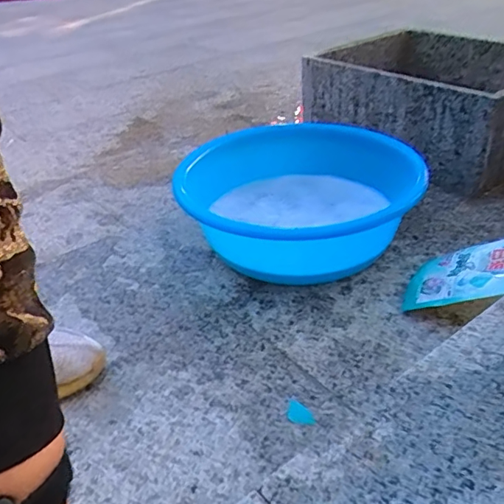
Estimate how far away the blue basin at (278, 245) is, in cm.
85.9
